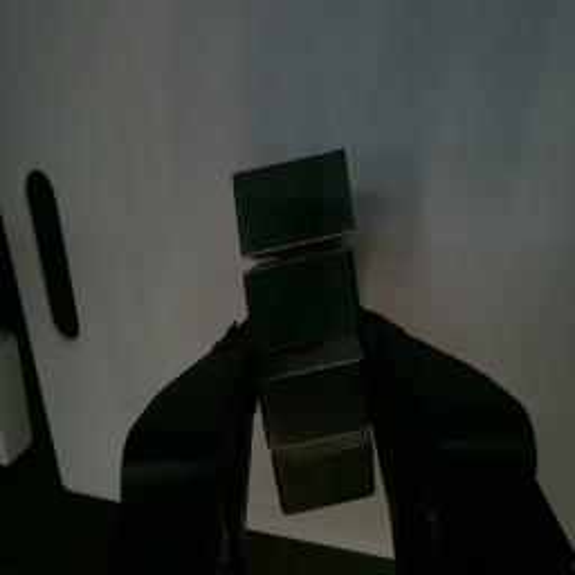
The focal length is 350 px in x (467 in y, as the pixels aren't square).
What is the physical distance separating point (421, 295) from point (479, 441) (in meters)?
0.09

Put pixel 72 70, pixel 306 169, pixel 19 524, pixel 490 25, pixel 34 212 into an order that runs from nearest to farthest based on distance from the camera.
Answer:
1. pixel 306 169
2. pixel 490 25
3. pixel 72 70
4. pixel 34 212
5. pixel 19 524

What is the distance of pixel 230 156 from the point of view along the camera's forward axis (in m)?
0.17

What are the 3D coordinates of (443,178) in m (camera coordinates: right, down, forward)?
(0.065, -0.035, 0.148)

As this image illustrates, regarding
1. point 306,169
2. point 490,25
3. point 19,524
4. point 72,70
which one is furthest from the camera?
point 19,524

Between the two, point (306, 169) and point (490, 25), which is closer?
point (306, 169)

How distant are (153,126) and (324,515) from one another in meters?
0.18

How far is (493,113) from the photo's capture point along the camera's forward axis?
0.14 m

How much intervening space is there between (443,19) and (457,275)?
0.08 metres

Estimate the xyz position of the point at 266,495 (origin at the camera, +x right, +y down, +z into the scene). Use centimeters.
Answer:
(-1.4, 9.0, 20.4)

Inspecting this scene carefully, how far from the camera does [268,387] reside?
0.326 ft

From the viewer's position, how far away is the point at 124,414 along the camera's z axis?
215 mm

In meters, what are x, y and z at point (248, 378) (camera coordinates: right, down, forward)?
(-0.012, 0.020, 0.105)

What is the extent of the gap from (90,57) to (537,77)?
198 millimetres

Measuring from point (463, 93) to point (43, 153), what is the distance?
8.21 inches

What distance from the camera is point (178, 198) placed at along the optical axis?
176 millimetres

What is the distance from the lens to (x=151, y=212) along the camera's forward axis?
181 mm

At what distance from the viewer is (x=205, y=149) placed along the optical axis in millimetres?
168

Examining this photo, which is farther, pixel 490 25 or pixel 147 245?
pixel 147 245

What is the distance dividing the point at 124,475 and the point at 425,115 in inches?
5.59

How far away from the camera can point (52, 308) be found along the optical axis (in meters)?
0.21

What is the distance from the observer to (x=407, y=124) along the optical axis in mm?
146
